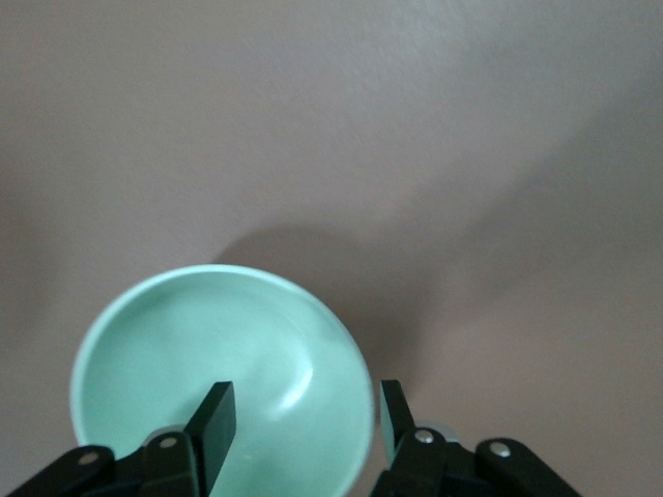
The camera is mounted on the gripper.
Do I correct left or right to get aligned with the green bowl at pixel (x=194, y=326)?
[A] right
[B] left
[B] left
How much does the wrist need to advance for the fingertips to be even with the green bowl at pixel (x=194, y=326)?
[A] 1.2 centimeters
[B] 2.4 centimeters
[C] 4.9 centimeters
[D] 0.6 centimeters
[C] 4.9 centimeters
